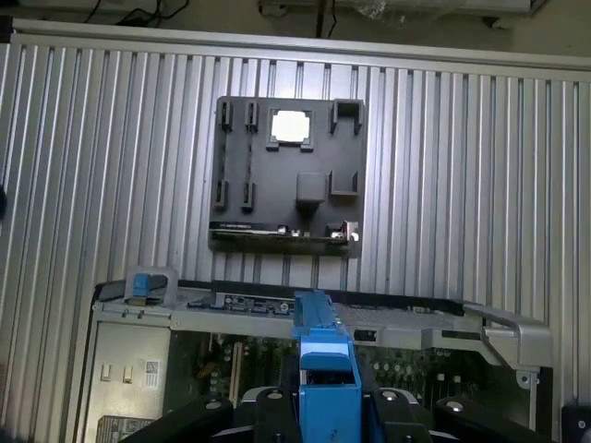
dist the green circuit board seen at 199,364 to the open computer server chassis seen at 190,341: 5 cm.
